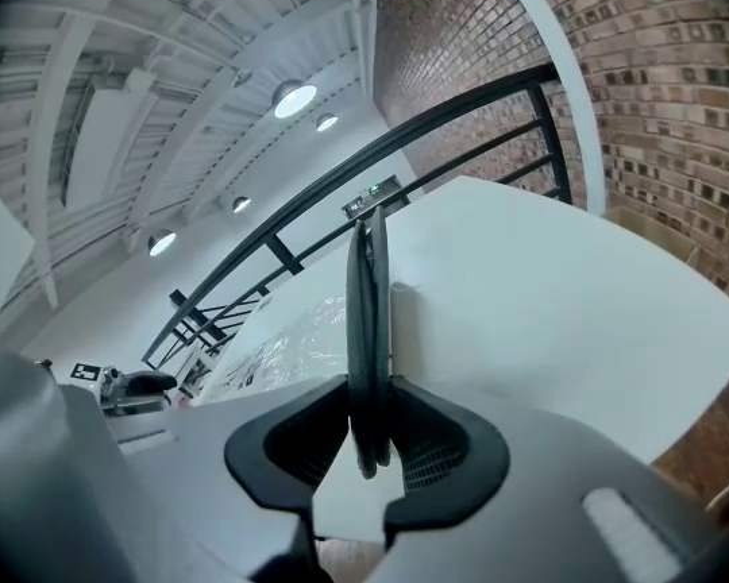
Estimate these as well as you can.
Estimate the distance from the camera to the spot at [292, 153]. About 4.63 m.
Between the spot at [296, 105] and the spot at [402, 157], which is at greater depth? That's the spot at [402, 157].
am i right that the spot at [186, 228] is further from camera than the spot at [219, 150]
Reply YES or NO. YES.
Compare the spot at [335, 221] with the spot at [396, 111]: which one is closer to the camera? Should be the spot at [396, 111].
